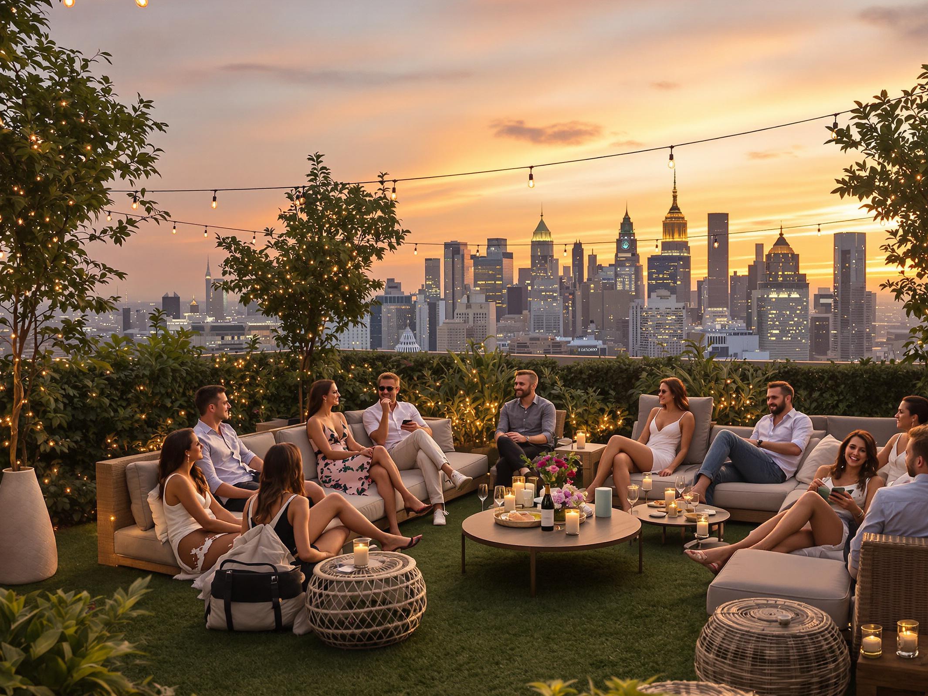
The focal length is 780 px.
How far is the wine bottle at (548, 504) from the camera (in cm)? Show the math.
Opposite edges: (548, 484), (547, 531)
Actual size ≈ 27.7 cm
Size in pixels = √((548 - 547)² + (531 - 484)²) = 47 px
Distance = focal length × actual size / size in pixels = 780 × 27.7 / 47 = 459.7 cm
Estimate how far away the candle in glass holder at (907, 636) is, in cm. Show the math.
Opposite edges: (908, 619), (907, 658)
Actual size ≈ 14.6 cm
Size in pixels = √((908 - 907)² + (658 - 619)²) = 39 px
Distance = focal length × actual size / size in pixels = 780 × 14.6 / 39 = 292.0 cm
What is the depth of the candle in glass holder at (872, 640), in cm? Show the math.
Opposite edges: (871, 623), (871, 658)
Actual size ≈ 13.0 cm
Size in pixels = 658 - 623 = 35 px
Distance = focal length × actual size / size in pixels = 780 × 13.0 / 35 = 289.7 cm
